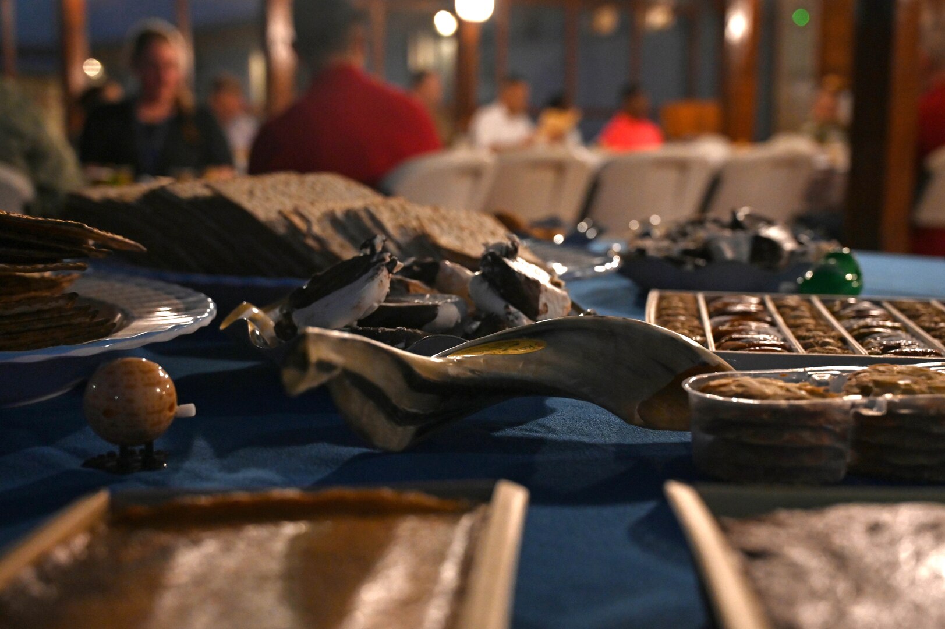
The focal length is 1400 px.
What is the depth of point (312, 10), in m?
2.90
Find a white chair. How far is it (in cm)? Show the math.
Pixel: (650, 187)
Edges: (588, 209), (714, 169)
Size in pixels = √((714 - 588)² + (209 - 169)²) = 132 px
Real size ≈ 45.6 cm
Distance from the camera = focal length · real size / size in pixels = 1400 · 45.6 / 132 = 483.6 cm
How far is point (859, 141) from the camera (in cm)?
463.9
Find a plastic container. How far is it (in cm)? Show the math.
Pixel: (770, 433)
Edges: (693, 427), (849, 438)
Size in pixels = √((849 - 693)² + (438 - 427)²) = 156 px
Real size ≈ 10.8 cm
Distance from the camera = focal length · real size / size in pixels = 1400 · 10.8 / 156 = 96.9 cm
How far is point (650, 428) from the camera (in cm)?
109.2
